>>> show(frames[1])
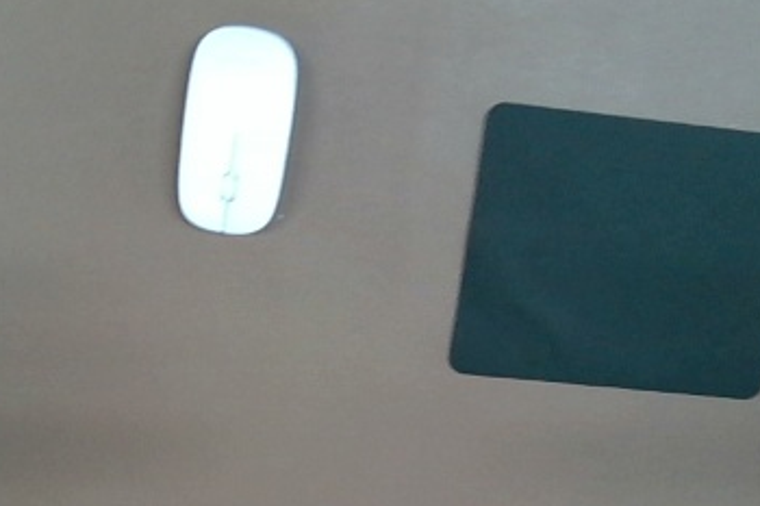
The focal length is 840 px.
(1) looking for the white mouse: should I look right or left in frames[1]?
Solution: left
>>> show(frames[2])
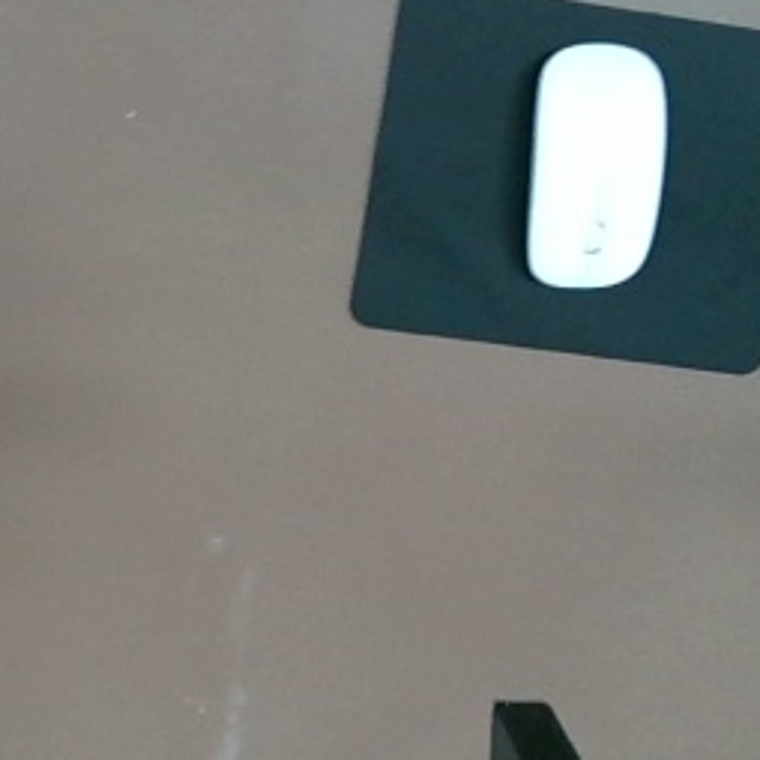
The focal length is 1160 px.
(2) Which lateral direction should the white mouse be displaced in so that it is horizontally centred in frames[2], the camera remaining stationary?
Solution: left
